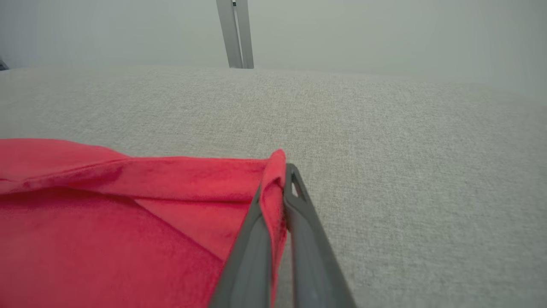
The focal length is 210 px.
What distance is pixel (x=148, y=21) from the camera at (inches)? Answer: About 22.5 inches.
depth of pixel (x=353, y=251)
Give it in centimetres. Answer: About 12.0 centimetres.
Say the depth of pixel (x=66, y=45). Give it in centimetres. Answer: About 67.2 centimetres.
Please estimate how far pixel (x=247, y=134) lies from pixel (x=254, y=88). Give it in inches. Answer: About 3.5 inches.
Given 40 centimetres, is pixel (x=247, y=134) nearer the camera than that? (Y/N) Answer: Y.
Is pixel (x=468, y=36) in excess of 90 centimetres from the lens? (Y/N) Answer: N.
